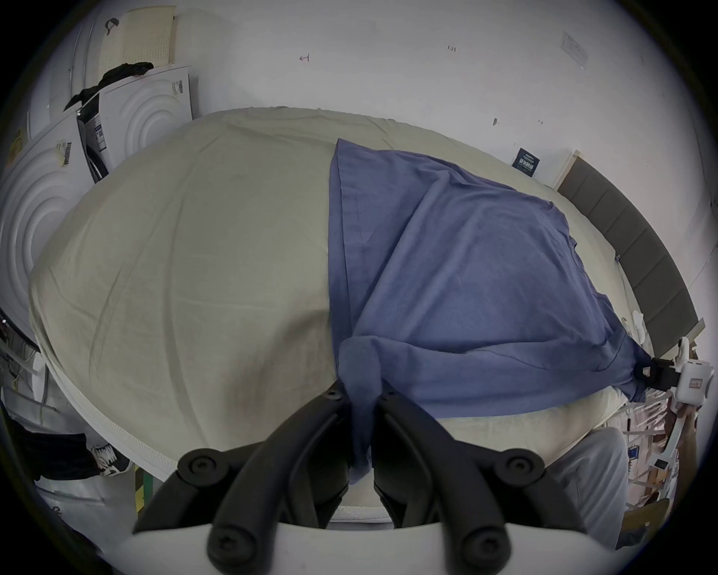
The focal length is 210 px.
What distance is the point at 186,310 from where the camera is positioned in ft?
0.470

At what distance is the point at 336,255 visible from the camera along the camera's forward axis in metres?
0.202

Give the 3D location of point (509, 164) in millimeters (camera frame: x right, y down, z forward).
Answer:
(863, -708, 884)

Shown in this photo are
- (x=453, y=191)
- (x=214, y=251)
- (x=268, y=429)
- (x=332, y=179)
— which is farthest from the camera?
(x=453, y=191)

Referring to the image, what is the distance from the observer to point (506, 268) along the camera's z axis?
0.225 meters

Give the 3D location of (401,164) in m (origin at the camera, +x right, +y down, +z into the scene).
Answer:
(0.074, -0.220, 0.333)

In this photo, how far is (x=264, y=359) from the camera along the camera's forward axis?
0.137 metres

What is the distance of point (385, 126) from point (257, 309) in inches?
29.67

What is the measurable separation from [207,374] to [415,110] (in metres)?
1.165

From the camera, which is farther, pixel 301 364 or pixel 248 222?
pixel 248 222

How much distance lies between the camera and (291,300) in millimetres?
169

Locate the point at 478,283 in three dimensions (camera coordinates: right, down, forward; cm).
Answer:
(12.6, -0.5, 20.3)

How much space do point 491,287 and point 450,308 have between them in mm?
69

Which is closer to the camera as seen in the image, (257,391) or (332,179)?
(257,391)

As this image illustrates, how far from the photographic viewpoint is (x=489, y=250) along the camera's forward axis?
0.240m

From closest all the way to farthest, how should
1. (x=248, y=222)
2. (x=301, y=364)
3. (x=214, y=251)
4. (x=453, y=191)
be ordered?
(x=301, y=364) < (x=214, y=251) < (x=248, y=222) < (x=453, y=191)

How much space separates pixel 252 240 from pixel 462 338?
0.222 meters

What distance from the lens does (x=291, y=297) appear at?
17.1 centimetres

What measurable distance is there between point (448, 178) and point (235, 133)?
52.0 cm

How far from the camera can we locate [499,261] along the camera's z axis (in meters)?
0.231

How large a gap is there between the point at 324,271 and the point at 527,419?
0.241 meters

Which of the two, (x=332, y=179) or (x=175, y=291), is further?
(x=332, y=179)

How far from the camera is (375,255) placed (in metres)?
0.209
